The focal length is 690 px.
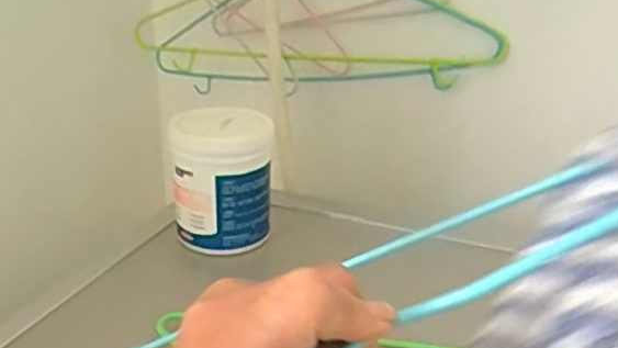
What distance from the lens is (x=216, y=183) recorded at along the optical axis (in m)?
0.60

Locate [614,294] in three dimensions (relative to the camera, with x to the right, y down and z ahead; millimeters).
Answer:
(98, 40, 229)

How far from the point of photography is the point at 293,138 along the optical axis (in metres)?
0.87

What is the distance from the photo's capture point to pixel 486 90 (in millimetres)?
830

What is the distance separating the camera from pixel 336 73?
34.59 inches

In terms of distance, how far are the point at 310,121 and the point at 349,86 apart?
0.215ft

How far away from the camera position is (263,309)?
21.5 centimetres

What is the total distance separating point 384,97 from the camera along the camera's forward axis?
34.18 inches

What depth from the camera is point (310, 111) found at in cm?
87.8

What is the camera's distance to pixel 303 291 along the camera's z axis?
0.693 ft

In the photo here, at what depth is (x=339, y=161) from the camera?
2.857 ft

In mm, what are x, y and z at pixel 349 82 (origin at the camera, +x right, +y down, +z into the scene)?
(48, -112, 879)

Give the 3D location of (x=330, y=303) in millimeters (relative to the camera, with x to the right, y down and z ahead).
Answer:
(6, 40, 210)
